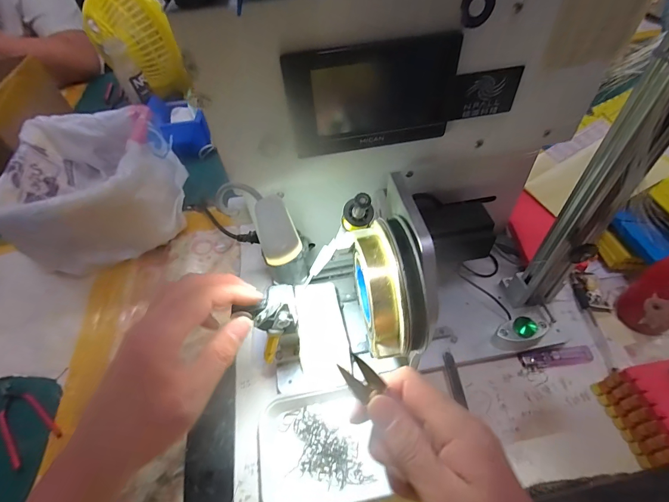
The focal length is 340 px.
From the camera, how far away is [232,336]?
262mm

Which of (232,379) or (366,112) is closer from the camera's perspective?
(366,112)

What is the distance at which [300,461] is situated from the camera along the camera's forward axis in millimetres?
347

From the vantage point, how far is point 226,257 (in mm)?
538

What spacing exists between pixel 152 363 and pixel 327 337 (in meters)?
0.222

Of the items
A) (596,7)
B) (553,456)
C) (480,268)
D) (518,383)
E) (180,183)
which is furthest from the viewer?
(180,183)

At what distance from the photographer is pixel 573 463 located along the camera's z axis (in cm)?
33.7

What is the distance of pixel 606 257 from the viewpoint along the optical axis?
1.526ft

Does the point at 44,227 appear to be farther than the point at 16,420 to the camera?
Yes

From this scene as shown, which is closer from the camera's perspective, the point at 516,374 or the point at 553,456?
the point at 553,456

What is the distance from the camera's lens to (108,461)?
0.223 metres

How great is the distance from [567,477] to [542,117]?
13.81 inches

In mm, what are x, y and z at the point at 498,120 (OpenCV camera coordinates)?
(155, -123, 319)

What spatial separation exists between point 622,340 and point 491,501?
350 millimetres

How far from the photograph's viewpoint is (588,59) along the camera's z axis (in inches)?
11.45

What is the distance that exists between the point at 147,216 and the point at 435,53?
43.9 cm

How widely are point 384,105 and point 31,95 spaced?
0.982 meters

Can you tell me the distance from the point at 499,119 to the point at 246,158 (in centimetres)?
23.9

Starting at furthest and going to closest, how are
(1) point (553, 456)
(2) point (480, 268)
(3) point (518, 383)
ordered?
(2) point (480, 268), (3) point (518, 383), (1) point (553, 456)

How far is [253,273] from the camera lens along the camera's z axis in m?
0.508

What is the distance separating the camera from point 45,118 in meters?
0.644

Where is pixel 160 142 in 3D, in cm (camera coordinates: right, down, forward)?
(-31.4, -19.5, 60.8)

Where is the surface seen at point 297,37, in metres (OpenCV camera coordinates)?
(-0.026, -0.149, 0.236)
